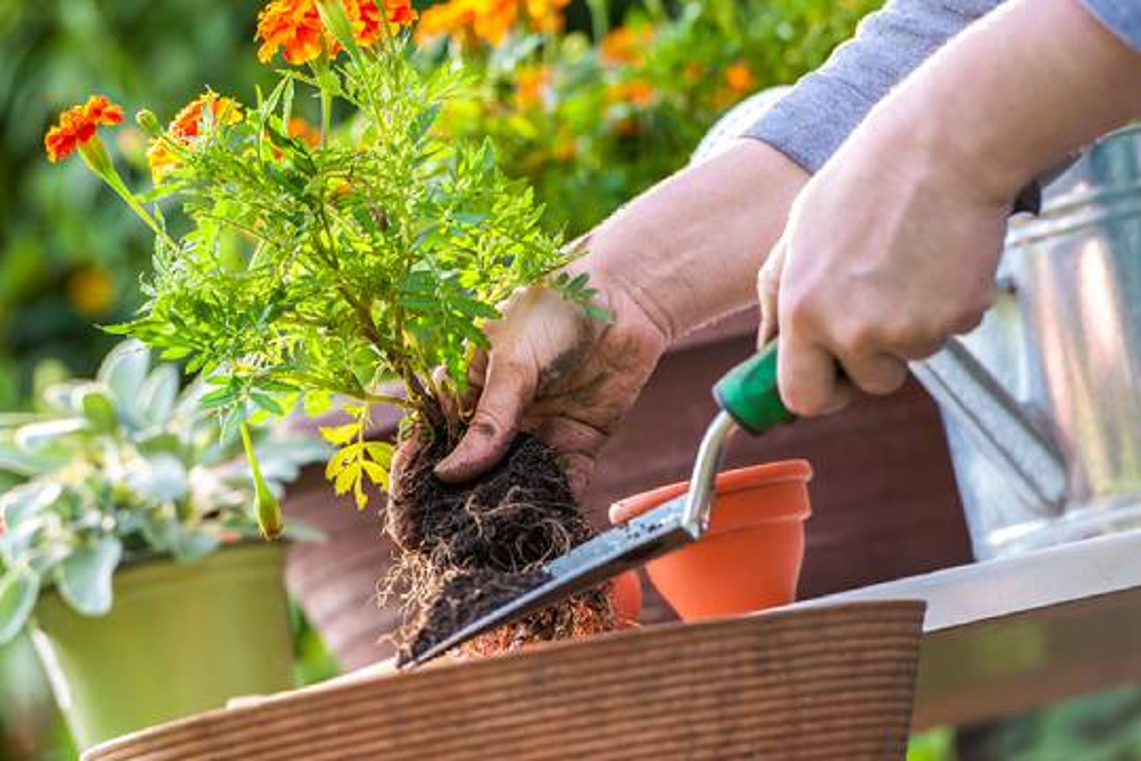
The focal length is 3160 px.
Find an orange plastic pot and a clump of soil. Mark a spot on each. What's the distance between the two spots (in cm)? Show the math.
Orange plastic pot: pixel (734, 542), depth ≈ 136.0 cm
Clump of soil: pixel (484, 550), depth ≈ 129.5 cm
Difference across the image ≈ 10.9 cm
Depth difference = 136.0 − 129.5 = 6.5 cm
Total distance = √(difference across the image² + depth difference²) = √(10.9² + 6.5²) = 12.7 cm
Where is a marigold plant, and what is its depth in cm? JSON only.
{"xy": [343, 227], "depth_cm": 128.4}
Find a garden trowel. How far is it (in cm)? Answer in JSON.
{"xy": [763, 415], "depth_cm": 117.4}
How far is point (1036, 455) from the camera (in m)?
1.483
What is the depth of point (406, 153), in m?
1.282
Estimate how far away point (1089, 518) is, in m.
1.471
